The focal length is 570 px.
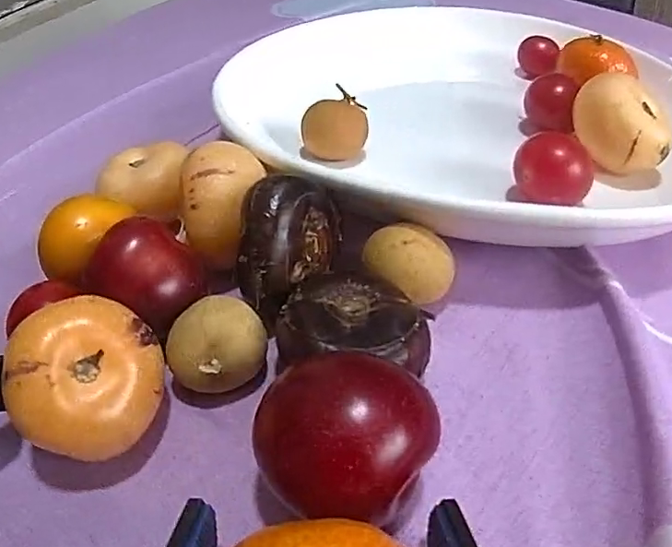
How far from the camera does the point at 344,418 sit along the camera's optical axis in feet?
0.370

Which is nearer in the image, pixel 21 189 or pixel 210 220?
pixel 210 220

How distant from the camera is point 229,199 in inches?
7.09

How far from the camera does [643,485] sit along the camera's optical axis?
124mm

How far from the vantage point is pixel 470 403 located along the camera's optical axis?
6.14 inches

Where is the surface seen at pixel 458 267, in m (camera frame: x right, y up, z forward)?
(0.044, 0.003, 0.202)

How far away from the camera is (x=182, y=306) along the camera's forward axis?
0.549 ft

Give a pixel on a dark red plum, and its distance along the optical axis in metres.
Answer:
[345,437], 0.111 metres

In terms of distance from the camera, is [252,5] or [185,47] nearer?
[185,47]

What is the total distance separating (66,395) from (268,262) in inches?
2.66

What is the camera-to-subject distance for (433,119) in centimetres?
28.0

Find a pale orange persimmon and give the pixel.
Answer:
(82,376)

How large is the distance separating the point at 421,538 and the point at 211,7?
61.0 cm

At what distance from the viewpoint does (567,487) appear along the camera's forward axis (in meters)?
0.132

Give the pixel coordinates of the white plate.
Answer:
(419, 175)

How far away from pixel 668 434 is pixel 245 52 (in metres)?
0.270

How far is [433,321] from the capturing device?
18.1 centimetres

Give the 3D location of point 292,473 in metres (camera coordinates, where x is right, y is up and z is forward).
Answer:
(-0.009, -0.042, 0.113)

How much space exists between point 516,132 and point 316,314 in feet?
0.550

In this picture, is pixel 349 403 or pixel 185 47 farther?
pixel 185 47
